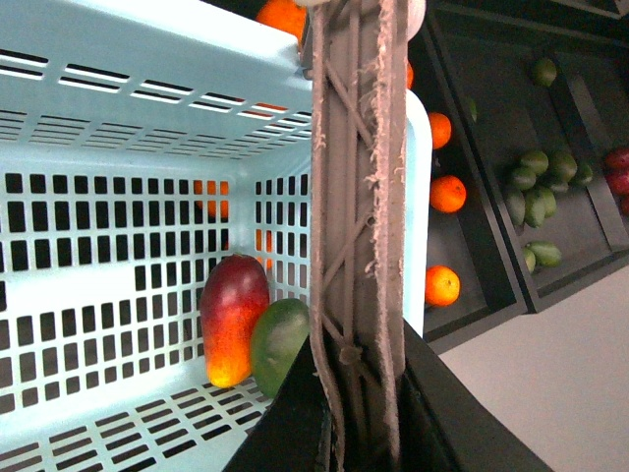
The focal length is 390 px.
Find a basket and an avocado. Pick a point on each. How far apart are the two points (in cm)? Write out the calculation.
Basket: pixel (151, 120), depth ≈ 21.9 cm
Avocado: pixel (546, 253), depth ≈ 84.9 cm
Offset across the image ≈ 60.6 cm
Depth offset = 84.9 - 21.9 = 63.0 cm
Total distance = sqrt(offset across the image^2 + depth offset^2) = sqrt(60.6^2 + 63.0^2) = 87.4 cm
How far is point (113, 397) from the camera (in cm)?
32.2
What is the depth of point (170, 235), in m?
0.345
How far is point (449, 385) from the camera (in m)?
0.069
